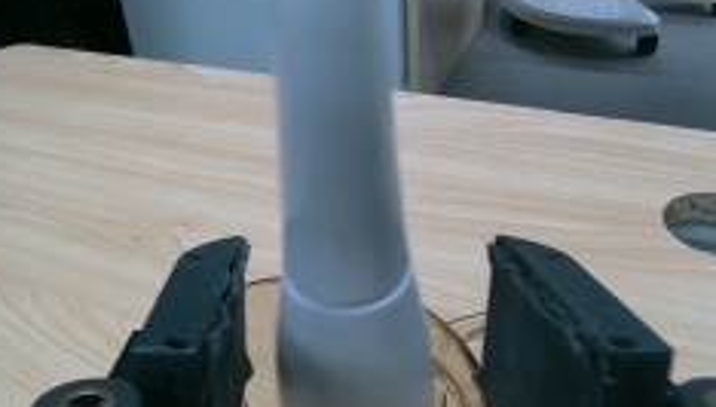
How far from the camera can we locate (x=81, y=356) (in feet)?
0.885

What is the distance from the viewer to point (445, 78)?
1615 mm

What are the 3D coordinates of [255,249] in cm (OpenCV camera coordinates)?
(-5.0, 2.3, 32.0)

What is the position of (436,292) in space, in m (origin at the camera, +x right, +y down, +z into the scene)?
(0.033, 0.039, 0.289)

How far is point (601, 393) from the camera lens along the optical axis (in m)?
0.074

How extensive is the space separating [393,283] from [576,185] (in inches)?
11.17

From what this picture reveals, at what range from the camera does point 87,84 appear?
1.592 feet

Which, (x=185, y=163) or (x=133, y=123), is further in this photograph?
(x=133, y=123)

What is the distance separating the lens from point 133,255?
32.1 cm

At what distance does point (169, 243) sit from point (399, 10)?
1139 millimetres

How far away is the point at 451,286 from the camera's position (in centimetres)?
29.2

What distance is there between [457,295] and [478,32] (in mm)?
1614

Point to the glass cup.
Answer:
(463,393)

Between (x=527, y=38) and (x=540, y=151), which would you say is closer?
(x=540, y=151)

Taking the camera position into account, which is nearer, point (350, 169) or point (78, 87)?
point (350, 169)

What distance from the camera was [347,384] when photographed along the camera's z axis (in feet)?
0.270

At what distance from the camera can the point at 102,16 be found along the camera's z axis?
5.107 ft

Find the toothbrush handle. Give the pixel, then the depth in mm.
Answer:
(338,188), 91 mm

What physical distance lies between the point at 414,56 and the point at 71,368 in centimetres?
124.3
